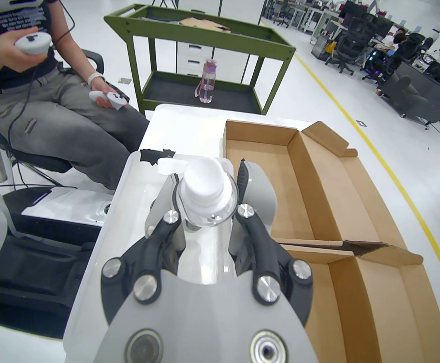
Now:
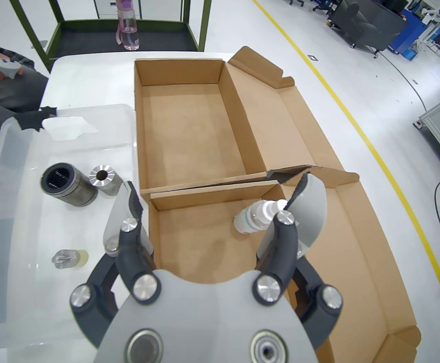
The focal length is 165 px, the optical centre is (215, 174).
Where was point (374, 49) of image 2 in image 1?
[426, 121]
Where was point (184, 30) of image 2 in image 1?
[249, 91]
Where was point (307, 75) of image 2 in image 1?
[355, 138]
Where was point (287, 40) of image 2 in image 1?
[335, 104]
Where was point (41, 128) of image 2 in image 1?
[155, 163]
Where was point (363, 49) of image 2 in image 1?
[414, 119]
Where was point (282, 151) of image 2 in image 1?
[351, 222]
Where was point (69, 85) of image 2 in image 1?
[167, 128]
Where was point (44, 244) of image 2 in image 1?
hidden
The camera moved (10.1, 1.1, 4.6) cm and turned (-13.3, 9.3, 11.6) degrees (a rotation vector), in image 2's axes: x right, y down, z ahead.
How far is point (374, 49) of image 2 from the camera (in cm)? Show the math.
In image 1: (426, 121)
Lens distortion: too large to triangulate
Depth ≈ 255.9 cm
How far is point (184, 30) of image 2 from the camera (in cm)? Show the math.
In image 1: (249, 91)
Lens distortion: too large to triangulate
Depth ≈ 88.0 cm
